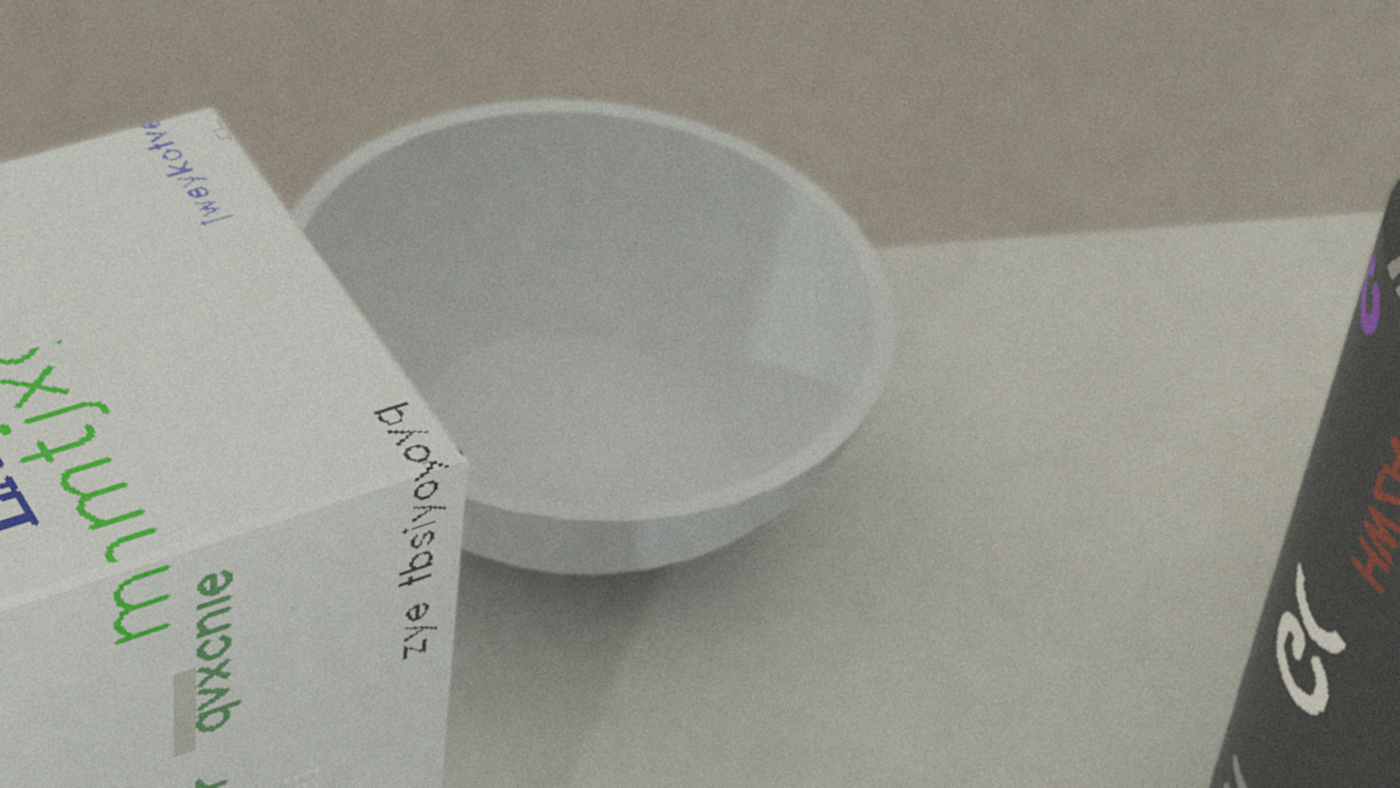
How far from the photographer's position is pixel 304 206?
0.525 metres

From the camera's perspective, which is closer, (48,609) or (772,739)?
(48,609)

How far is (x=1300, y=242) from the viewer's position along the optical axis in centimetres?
59.4

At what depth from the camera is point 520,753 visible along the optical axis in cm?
49.5

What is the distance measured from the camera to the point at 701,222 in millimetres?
551

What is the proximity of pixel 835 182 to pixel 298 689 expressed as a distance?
2.024 feet

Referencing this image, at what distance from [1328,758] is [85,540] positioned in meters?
0.154

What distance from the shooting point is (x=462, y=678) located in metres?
0.504

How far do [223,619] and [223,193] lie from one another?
0.177 feet

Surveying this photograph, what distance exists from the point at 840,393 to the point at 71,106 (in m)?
0.430

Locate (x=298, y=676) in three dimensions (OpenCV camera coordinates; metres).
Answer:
(-0.043, 0.030, 0.376)

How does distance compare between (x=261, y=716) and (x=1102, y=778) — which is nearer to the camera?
(x=261, y=716)

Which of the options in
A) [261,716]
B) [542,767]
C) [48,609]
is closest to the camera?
[48,609]

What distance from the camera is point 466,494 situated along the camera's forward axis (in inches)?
19.06

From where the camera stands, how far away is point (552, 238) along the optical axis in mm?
554

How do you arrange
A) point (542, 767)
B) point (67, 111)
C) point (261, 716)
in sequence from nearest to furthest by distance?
point (261, 716)
point (542, 767)
point (67, 111)

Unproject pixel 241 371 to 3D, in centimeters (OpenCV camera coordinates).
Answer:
(-4.8, -0.2, 37.2)

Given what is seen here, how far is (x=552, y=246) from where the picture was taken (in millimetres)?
554

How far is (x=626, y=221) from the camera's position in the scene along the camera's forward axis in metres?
0.553

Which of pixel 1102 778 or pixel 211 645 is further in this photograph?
pixel 1102 778

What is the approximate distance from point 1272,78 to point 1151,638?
494mm

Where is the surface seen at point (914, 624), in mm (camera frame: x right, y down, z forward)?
(31, 34, 521)

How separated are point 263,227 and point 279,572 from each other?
0.148 ft
